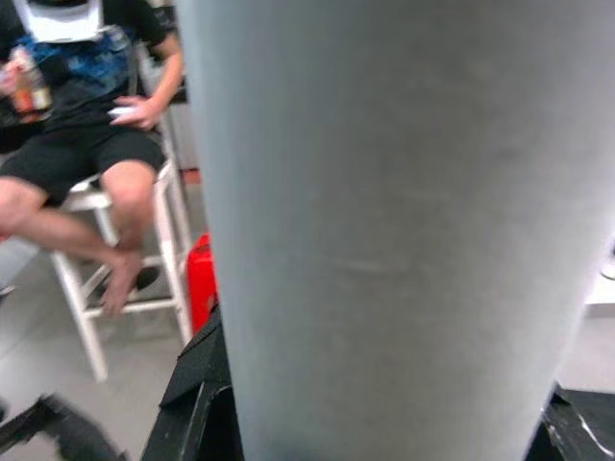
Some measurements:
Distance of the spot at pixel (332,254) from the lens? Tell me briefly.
Maybe 4.9 centimeters.
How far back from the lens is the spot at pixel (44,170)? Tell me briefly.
It's 102.6 centimeters away.
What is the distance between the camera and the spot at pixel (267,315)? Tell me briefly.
Maybe 5.5 centimeters.
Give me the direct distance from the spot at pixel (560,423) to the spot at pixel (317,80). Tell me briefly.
Around 6.3 centimeters, point to point.
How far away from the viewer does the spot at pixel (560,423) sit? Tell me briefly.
6.1 centimeters, roughly.
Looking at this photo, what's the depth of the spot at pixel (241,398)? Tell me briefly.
About 6.2 centimeters.
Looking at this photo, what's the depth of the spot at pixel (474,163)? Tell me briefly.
Roughly 4.3 centimeters from the viewpoint.
